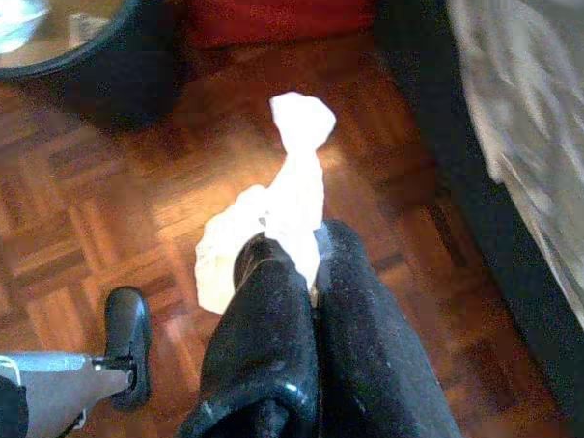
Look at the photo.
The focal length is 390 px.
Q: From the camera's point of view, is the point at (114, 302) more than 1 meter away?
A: no
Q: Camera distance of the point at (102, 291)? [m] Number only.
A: 0.652
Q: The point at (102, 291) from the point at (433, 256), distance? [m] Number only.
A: 0.561
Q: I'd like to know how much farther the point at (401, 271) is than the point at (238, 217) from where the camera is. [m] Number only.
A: 0.562
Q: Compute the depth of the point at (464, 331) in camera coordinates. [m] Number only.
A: 0.659
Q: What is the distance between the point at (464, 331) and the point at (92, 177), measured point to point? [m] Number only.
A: 0.685
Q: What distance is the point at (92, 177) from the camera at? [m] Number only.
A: 0.667
